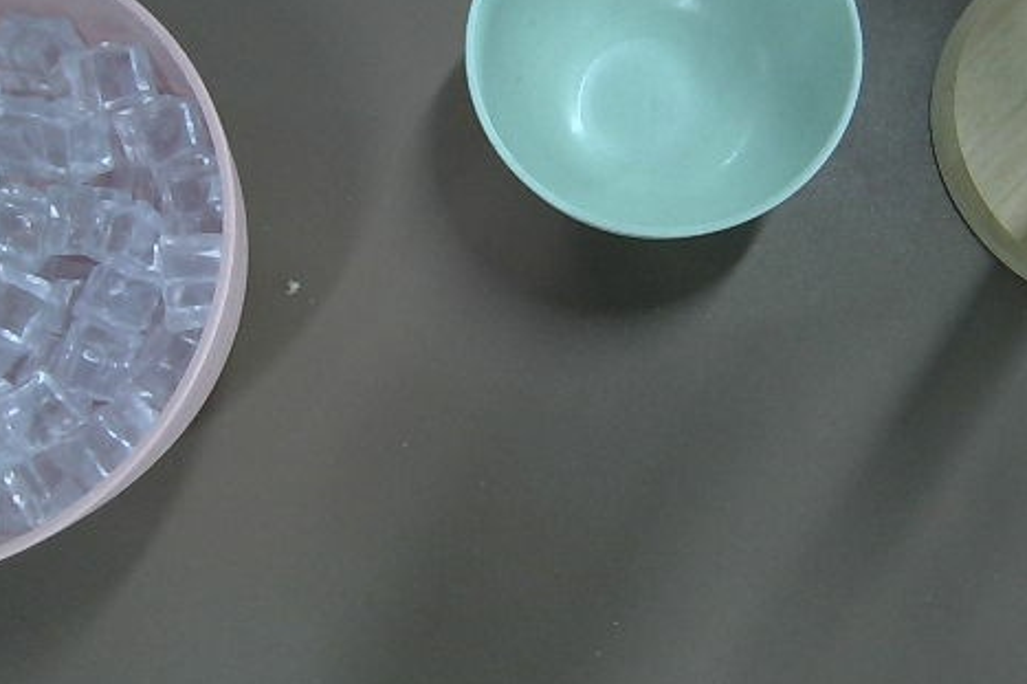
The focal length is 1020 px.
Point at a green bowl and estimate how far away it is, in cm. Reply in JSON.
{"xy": [665, 91], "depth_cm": 39.6}
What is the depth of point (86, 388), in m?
0.334
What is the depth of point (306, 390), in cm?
38.7
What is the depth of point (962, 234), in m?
0.388
